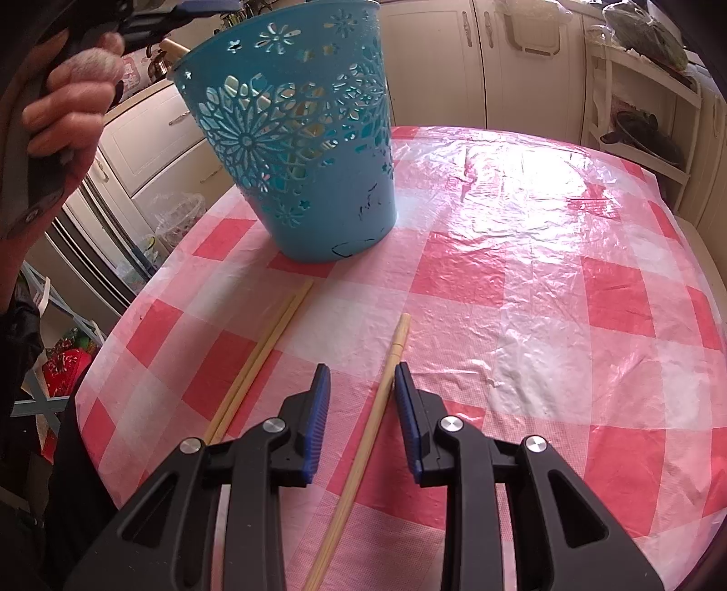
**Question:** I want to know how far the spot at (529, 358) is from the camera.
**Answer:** 0.118 m

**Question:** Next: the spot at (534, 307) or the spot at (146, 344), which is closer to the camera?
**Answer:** The spot at (534, 307)

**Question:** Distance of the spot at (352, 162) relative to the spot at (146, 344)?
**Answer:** 0.210 m

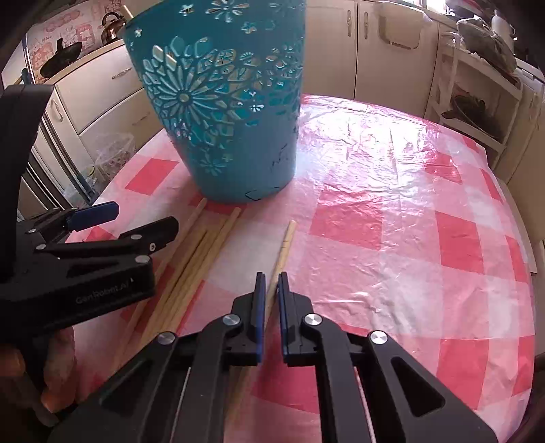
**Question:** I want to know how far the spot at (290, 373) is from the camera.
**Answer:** 0.096 m

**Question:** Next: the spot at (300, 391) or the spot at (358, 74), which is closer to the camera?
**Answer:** The spot at (300, 391)

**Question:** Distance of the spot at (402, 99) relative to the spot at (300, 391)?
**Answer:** 1.105 m

